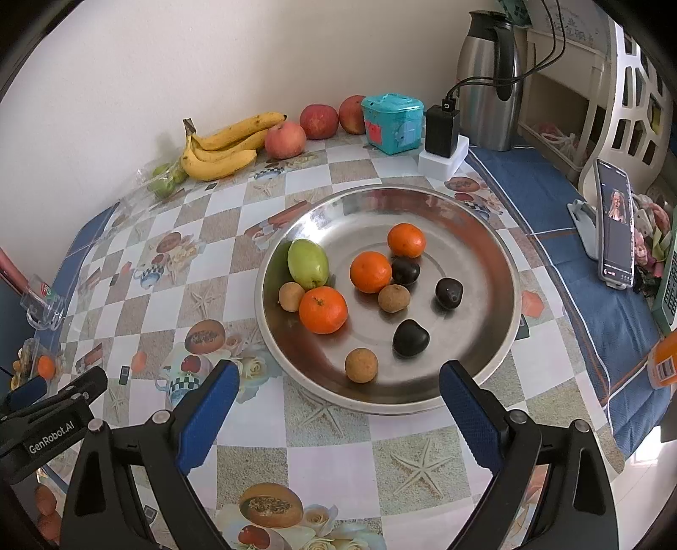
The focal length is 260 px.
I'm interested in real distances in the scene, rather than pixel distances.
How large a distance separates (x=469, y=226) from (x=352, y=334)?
160mm

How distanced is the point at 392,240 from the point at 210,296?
20.4cm

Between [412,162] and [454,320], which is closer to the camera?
[454,320]

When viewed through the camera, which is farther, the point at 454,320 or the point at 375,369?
the point at 454,320

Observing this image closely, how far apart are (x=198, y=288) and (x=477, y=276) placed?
0.303 m

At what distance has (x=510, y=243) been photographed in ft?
0.793

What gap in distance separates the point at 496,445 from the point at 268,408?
0.180 m

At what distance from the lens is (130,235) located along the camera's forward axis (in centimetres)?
37.5

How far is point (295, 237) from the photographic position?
0.851 feet

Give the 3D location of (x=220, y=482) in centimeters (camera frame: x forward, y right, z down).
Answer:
(15.8, -9.9, 16.2)

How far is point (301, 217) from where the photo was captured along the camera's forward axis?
26.1 centimetres

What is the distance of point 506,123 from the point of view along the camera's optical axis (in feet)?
1.032

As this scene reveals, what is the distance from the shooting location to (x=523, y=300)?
0.205 m

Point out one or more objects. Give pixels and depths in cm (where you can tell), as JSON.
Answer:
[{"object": "black charger", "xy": [442, 130], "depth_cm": 26.4}, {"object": "teal box", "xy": [393, 122], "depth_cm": 31.2}, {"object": "steel kettle", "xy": [481, 113], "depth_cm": 32.3}, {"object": "steel plate", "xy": [487, 237], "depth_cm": 21.9}, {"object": "green fruit", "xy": [308, 262], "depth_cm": 22.7}, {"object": "stand", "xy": [584, 227]}]

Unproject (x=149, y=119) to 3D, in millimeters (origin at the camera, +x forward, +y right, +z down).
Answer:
(381, -433, -395)

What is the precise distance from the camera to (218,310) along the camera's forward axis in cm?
25.6

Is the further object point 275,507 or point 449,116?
point 449,116

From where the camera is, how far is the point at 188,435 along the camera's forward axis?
6.1 cm
